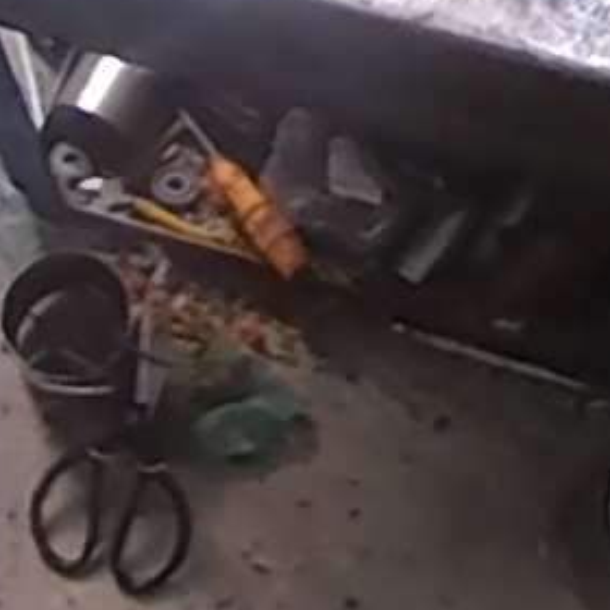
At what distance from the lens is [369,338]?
1.03 meters

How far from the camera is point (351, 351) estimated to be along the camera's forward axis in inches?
40.47

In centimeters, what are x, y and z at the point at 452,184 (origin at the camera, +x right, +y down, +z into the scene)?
(10.2, -8.4, 95.2)

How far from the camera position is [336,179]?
3.130 feet

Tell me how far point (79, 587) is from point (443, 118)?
1.484 ft

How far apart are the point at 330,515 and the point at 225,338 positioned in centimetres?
14.7

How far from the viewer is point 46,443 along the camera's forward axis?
39.69 inches

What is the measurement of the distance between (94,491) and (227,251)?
201mm

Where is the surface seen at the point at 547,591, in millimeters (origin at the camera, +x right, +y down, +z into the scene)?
(168, 198, 978)

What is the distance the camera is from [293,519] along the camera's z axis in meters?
0.99

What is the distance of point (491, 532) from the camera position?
0.99 metres

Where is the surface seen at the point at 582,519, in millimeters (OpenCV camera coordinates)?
(195, 150, 991)

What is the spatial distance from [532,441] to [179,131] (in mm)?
352

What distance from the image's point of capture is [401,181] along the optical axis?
0.98m

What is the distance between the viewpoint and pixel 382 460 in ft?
3.30

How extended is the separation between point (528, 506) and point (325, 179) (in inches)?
10.82

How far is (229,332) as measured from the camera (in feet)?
3.35

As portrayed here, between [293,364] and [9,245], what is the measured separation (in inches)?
9.32
